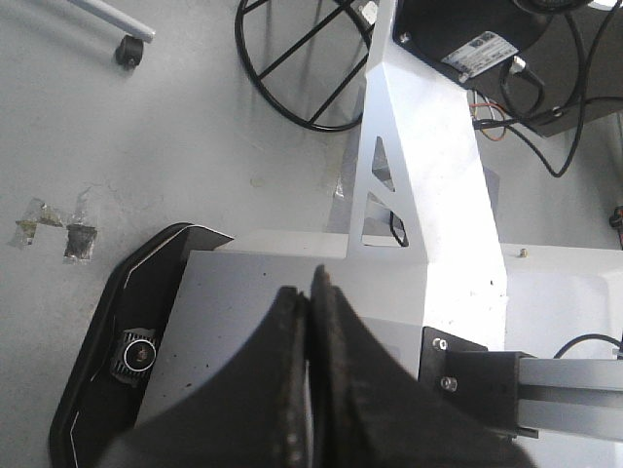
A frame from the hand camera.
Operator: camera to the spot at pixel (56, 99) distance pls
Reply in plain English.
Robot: That's 37.8 in.
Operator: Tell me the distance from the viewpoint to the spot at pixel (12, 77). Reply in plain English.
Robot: That's 36.3 in.
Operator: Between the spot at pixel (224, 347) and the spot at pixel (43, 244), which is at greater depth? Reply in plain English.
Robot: The more distant is the spot at pixel (43, 244).
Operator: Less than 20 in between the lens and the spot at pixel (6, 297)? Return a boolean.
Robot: False
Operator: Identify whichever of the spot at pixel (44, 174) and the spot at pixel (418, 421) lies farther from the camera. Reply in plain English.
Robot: The spot at pixel (44, 174) sits farther back.
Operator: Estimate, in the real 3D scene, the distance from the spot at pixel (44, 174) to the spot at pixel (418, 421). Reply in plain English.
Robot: Looks like 39.7 in.
